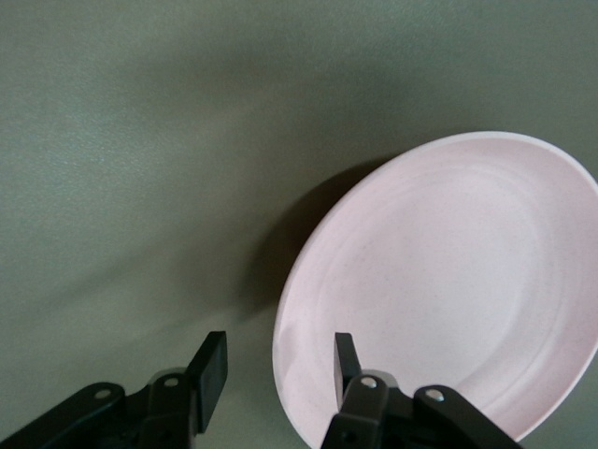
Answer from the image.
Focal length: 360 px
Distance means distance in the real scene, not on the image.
Operator: How far from the spot at pixel (356, 83) is the spot at pixel (25, 205)?
Robot: 0.153 m
Operator: What's the camera depth reading for the spot at pixel (183, 285)?
Robot: 0.177 m
Operator: Please give distance of the spot at pixel (155, 49) from the spot at pixel (63, 77).
Robot: 0.037 m
Operator: Judging by depth only, is the spot at pixel (63, 77) nearer to the viewer than the spot at pixel (356, 83)? Yes or no?
Robot: Yes
Operator: For this photo, is the spot at pixel (149, 104) or the spot at pixel (483, 349) closer to the camera?
Robot: The spot at pixel (149, 104)
Operator: How much distance separates the camera from the spot at pixel (155, 49)?
Robot: 0.145 m
